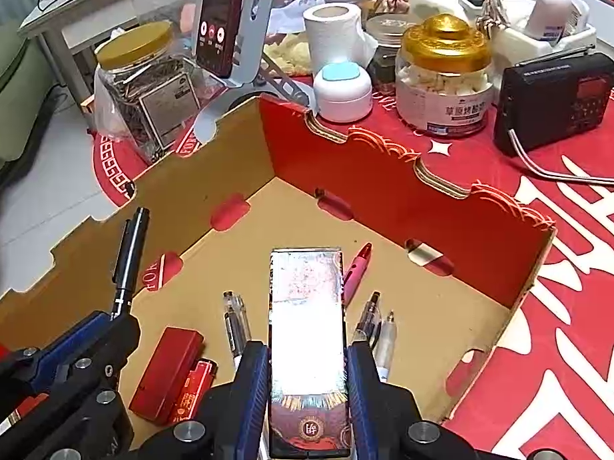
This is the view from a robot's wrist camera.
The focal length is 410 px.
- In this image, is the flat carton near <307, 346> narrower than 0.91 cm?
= Nope
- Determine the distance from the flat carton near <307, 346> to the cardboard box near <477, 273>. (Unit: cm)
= 18.8
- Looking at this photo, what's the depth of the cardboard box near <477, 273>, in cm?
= 26.5
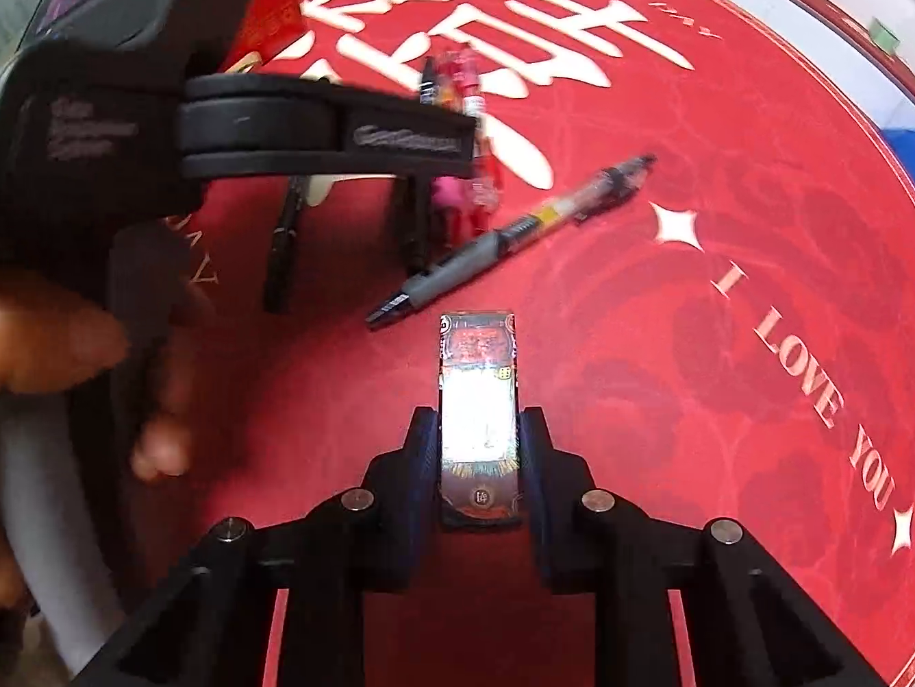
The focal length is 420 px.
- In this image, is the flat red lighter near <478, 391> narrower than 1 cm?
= Nope
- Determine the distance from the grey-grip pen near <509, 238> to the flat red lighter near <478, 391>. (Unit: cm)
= 5.9
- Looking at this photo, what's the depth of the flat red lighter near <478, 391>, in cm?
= 12.0
